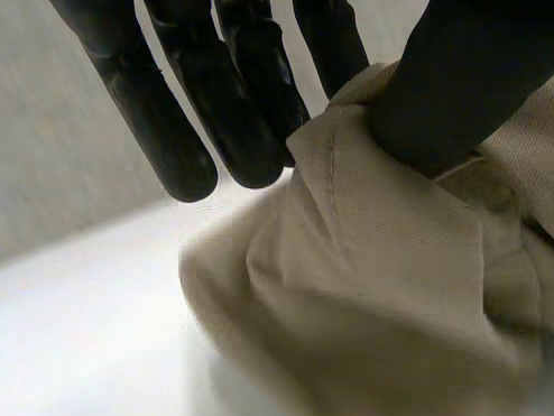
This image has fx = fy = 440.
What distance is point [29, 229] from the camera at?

62.9 cm

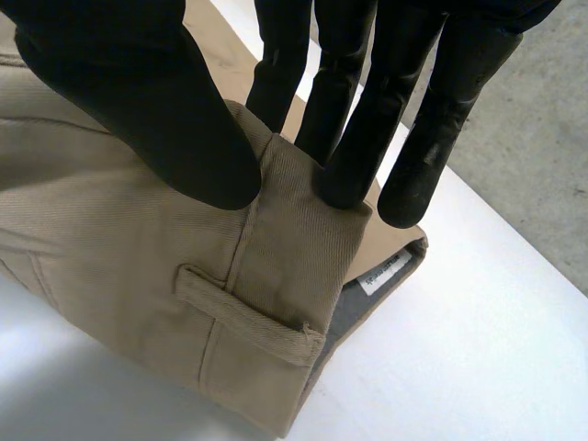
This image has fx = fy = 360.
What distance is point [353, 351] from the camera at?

24.5 cm

